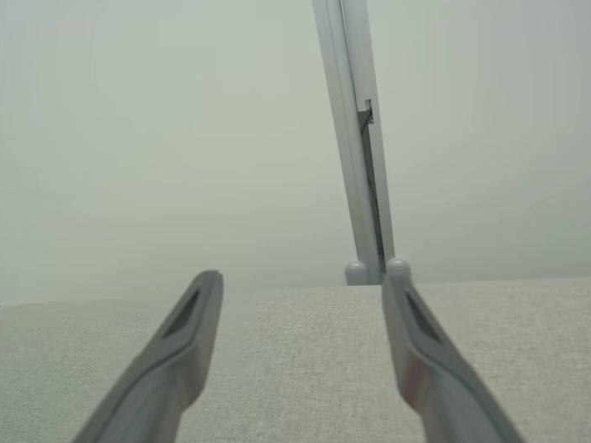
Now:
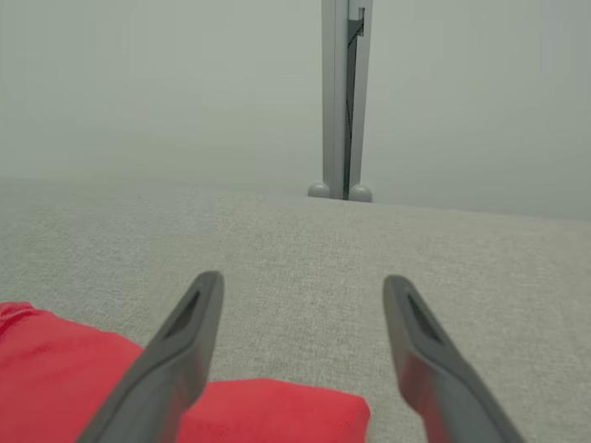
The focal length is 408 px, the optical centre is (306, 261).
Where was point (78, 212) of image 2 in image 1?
[127, 334]
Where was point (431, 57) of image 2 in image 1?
[442, 130]
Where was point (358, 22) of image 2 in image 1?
[366, 112]
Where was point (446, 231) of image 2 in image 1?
[484, 311]
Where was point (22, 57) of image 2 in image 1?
[74, 188]
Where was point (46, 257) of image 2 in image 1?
[99, 388]
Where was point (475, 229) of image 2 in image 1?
[515, 304]
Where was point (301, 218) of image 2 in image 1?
[335, 315]
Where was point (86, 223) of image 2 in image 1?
[134, 346]
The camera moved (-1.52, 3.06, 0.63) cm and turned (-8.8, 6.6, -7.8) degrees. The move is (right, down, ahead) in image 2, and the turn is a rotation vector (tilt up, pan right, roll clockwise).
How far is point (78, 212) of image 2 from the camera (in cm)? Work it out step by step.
In image 1: (127, 334)
Lens distortion: small
Corrected for the turn = (127, 334) rotated by (8.8, -6.6, 7.8) degrees = (66, 244)
Shift in y = 244 - 212 = 32 px
Pixels from centre = 244 - 261 = -17 px
Depth = (focal length * move down - pixels from centre * move ahead) / shift = (408 * 3.06 - (-17) * 0.63) / 32 = (1248.48 - (-10.71)) / 32 = 1259.19 / 32 = 39.3 cm
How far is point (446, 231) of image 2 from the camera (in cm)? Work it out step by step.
In image 1: (484, 311)
Lens distortion: small
Corrected for the turn = (484, 311) rotated by (8.8, -6.6, 7.8) degrees = (425, 267)
Shift in y = 267 - 231 = 36 px
Pixels from centre = 267 - 261 = 6 px
Depth = (focal length * move down - pixels from centre * move ahead) / shift = (408 * 3.06 - 6 * 0.63) / 36 = (1248.48 - 3.78) / 36 = 1244.7 / 36 = 34.6 cm
